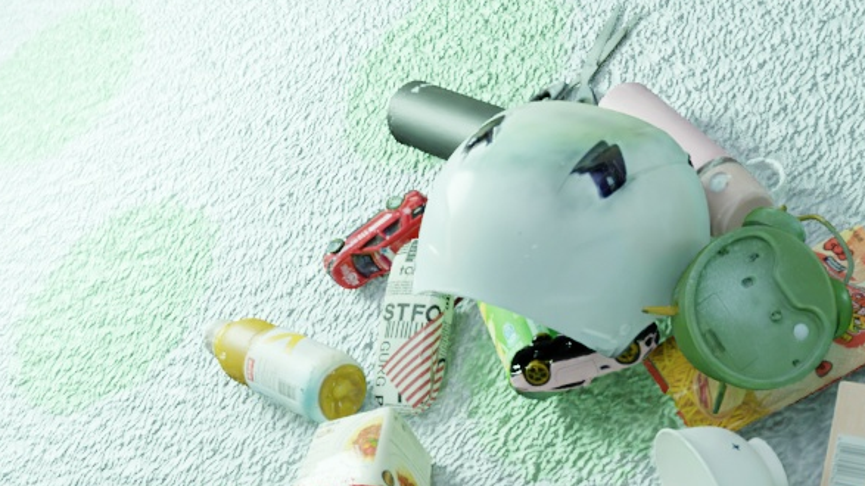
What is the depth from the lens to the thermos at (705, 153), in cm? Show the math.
Opposite edges: (618, 84), (741, 225)
True span across the line of sight ≈ 16.2 cm
Span in the image = √((741 - 618)² + (225 - 84)²) = 187 px
Focal length ≈ 1350 px
Depth = focal length · true span / span in the image = 1350 · 16.2 / 187 = 117.0 cm
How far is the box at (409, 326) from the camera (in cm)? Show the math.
Opposite edges: (417, 241), (393, 407)
True span across the line of sight ≈ 14.9 cm
Span in the image = √((417 - 393)² + (407 - 241)²) = 168 px
Depth = focal length · true span / span in the image = 1350 · 14.9 / 168 = 119.7 cm
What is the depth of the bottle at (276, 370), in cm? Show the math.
Opposite edges: (205, 331), (362, 406)
True span across the line of sight ≈ 16.1 cm
Span in the image = √((362 - 205)² + (406 - 331)²) = 174 px
Depth = focal length · true span / span in the image = 1350 · 16.1 / 174 = 124.9 cm
